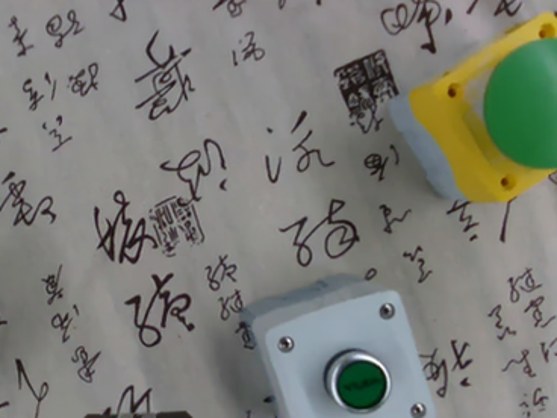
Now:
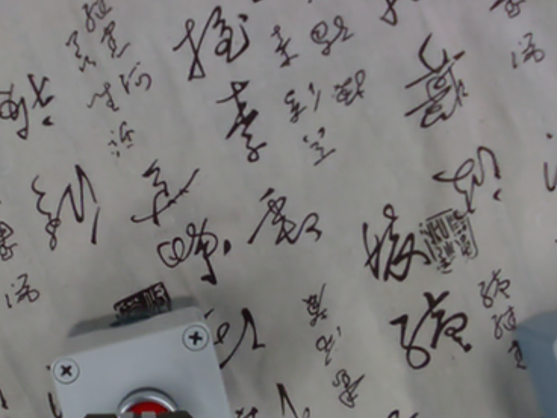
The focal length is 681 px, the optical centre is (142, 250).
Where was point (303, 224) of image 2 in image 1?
[38, 207]
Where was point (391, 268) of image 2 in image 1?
[125, 251]
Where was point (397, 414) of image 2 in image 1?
[132, 389]
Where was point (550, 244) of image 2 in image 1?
[273, 232]
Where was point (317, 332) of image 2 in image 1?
[53, 310]
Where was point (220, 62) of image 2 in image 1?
out of view
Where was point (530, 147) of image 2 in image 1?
[251, 140]
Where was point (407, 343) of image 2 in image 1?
[141, 322]
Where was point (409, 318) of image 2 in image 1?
[141, 299]
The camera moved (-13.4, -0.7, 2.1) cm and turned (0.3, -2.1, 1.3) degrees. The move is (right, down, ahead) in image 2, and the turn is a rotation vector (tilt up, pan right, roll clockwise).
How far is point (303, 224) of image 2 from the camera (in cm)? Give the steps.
In image 1: (38, 207)
Lens distortion: small
Without the rotation = (38, 207) rotated by (-0.3, 2.1, -1.3) degrees = (63, 213)
Shift in x = 63 − 303 = -240 px
Pixels from centre = 63 − 142 = -79 px
Depth = (focal length × move right − pixels from centre × move ahead) / shift = (681 × (-13.4) − (-79) × 2.1) / (-240) = (-9125.4 − (-165.9)) / (-240) = -8959.5 / (-240) = 37.3 cm
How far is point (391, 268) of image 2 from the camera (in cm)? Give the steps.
In image 1: (125, 251)
Lens distortion: small
Without the rotation = (125, 251) rotated by (-0.3, 2.1, -1.3) degrees = (150, 255)
Shift in x = 150 − 391 = -241 px
Pixels from centre = 150 − 142 = 8 px
Depth = (focal length × move right − pixels from centre × move ahead) / shift = (681 × (-13.4) − 8 × 2.1) / (-241) = (-9125.4 − 16.8) / (-241) = -9142.2 / (-241) = 37.9 cm
